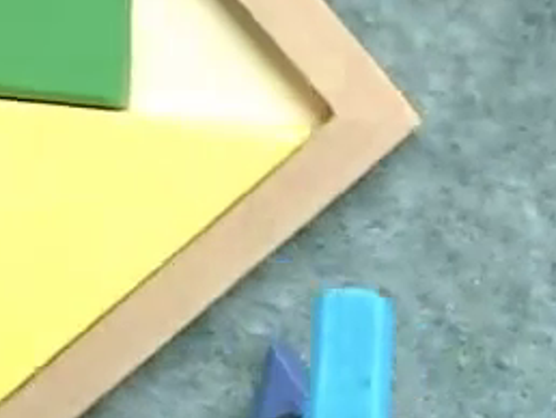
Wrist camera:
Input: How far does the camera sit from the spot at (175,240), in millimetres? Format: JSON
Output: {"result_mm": 159}
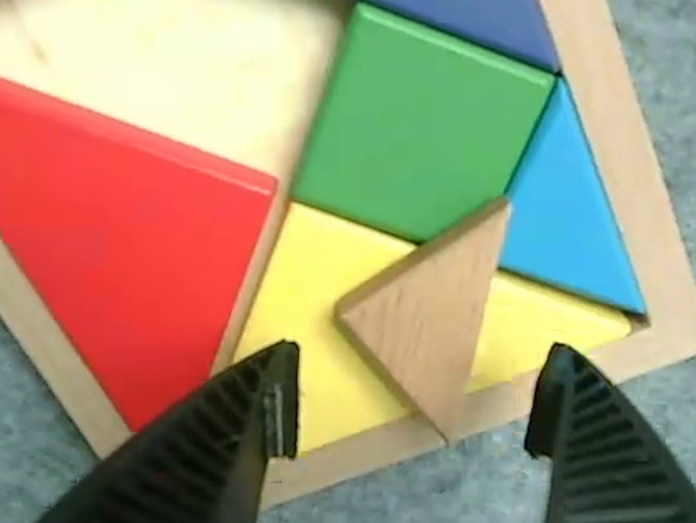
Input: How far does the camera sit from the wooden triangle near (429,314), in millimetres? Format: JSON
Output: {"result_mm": 124}
